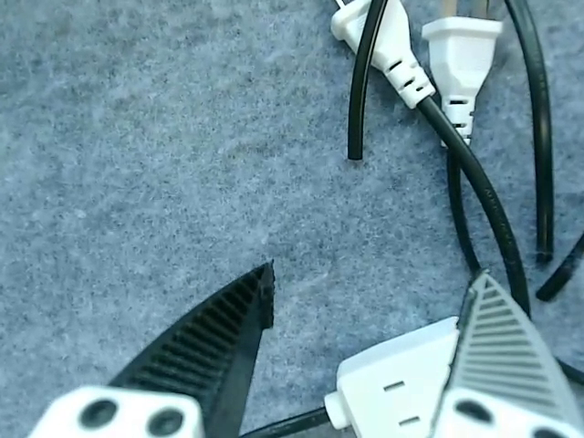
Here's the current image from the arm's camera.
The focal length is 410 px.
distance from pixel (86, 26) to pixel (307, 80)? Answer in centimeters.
9.0 cm.
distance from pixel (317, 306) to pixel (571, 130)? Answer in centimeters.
10.4 cm.
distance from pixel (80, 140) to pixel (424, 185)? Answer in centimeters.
13.3 cm.
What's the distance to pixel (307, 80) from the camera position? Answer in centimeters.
14.8 cm.
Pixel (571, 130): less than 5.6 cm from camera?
No.
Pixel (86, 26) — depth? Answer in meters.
0.161 m.
